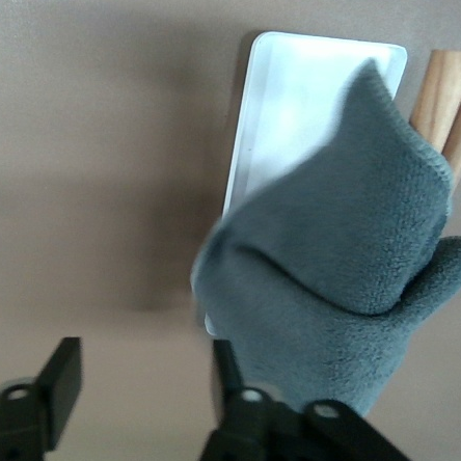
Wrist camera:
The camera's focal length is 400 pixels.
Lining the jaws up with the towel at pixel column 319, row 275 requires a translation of eighty-seven millimetres to the right and thirty-one millimetres up.
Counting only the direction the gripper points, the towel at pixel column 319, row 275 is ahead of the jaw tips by forty-eight millimetres.
